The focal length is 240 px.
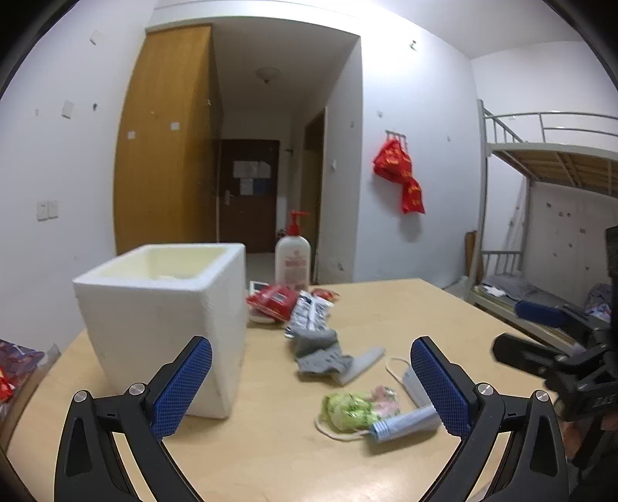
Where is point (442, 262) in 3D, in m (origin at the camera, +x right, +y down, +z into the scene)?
(1.309, -0.068, 2.098)

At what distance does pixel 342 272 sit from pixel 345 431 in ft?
6.06

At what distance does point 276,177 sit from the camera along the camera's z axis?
3926 millimetres

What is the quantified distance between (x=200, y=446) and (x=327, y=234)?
7.281ft

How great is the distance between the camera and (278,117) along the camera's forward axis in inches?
141.39

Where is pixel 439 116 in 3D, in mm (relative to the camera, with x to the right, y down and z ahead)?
(1216, -1435, 1661)

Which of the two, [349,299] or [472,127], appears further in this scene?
[472,127]

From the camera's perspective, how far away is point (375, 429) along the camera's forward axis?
0.602 ft

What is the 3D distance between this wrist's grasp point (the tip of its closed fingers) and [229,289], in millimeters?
148

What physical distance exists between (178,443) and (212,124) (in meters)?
3.08

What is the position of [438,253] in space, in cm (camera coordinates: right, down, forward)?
(123.0, -14.7, 205.0)

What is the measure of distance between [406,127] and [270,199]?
9.295ft

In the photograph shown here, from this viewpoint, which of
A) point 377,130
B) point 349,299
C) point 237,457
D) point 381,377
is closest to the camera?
point 237,457

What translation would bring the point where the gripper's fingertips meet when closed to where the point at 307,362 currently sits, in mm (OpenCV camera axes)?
(-4, 91, 174)

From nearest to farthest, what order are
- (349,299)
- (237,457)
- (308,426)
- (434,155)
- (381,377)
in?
(237,457)
(308,426)
(381,377)
(349,299)
(434,155)

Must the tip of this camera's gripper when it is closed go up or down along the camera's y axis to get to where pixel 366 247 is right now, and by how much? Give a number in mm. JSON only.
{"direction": "up", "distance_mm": 198}

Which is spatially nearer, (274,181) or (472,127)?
(472,127)

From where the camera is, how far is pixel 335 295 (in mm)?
552

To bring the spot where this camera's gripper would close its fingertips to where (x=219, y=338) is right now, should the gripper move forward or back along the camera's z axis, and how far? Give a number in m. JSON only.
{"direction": "forward", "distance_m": 0.077}

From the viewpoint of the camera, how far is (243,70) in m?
1.96

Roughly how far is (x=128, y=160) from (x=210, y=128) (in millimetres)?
1388

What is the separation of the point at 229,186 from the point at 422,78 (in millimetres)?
3327

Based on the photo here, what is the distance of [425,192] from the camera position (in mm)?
1824

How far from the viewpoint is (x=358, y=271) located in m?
1.84

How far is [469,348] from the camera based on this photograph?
13.83 inches

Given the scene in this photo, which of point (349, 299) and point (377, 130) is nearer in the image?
point (349, 299)

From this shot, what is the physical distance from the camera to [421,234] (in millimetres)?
1925
